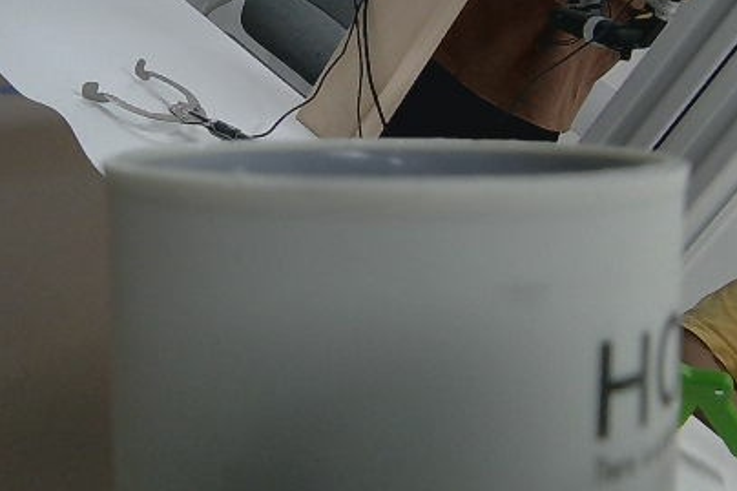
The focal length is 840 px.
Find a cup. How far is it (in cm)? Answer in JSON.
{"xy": [396, 349], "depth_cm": 11.5}
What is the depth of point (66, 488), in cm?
37.9
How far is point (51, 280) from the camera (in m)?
0.494
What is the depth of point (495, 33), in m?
1.501
